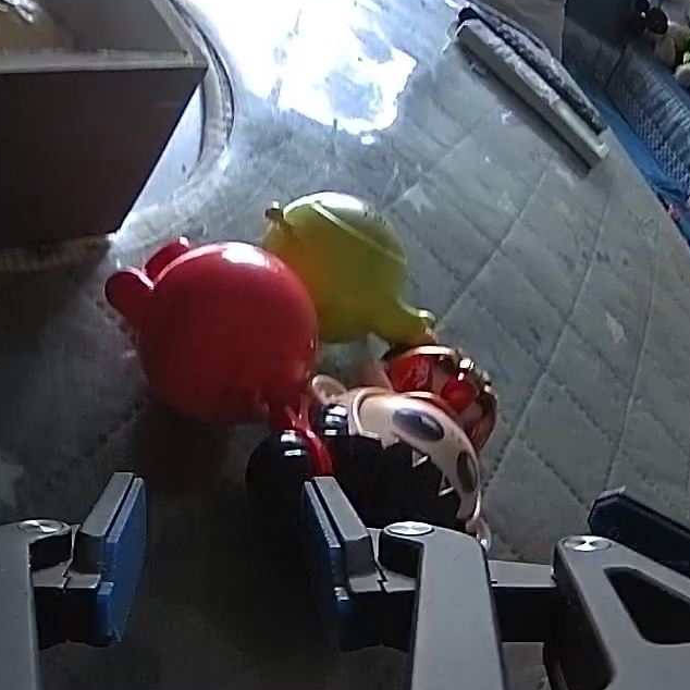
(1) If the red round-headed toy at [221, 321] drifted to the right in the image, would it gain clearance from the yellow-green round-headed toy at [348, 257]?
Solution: no
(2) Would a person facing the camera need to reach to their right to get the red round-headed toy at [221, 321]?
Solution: yes
